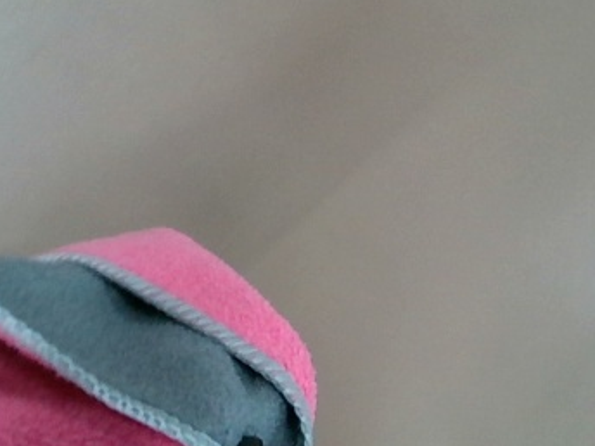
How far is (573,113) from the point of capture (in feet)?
1.949

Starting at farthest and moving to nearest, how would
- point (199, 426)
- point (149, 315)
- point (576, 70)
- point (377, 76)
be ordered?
point (576, 70), point (377, 76), point (149, 315), point (199, 426)

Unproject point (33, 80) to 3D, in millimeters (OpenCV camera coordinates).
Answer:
(-152, -82, 379)

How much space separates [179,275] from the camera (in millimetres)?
179

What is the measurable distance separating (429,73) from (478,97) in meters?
0.052

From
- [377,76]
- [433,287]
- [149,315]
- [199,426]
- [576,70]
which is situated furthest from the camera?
[576,70]

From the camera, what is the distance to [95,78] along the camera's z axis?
0.396 metres

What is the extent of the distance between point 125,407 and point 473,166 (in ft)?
1.464

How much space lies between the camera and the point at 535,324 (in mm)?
593

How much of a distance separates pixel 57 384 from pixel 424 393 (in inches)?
16.23

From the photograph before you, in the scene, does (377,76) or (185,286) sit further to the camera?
(377,76)

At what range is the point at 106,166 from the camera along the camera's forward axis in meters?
0.403

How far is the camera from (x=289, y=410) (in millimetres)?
170

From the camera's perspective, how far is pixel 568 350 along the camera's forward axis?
61.5 centimetres

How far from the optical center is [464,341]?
0.554 meters

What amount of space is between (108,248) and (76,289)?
0.068ft

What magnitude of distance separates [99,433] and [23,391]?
0.074ft

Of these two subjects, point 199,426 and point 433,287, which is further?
point 433,287

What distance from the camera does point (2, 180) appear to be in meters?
0.375

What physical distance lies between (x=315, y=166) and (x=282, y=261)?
7.1 cm

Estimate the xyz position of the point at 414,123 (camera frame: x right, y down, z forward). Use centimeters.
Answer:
(8.8, -7.5, 51.2)

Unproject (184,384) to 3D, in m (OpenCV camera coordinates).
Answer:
(-0.026, 0.037, 0.152)

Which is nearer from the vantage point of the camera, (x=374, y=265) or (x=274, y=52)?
(x=274, y=52)
